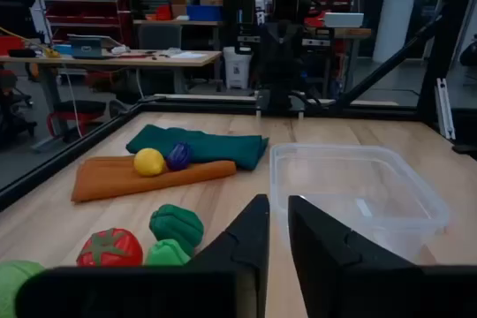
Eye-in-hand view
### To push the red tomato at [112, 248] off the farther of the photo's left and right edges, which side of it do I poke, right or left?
Left.

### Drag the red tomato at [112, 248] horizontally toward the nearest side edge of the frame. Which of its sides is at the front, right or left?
Left.

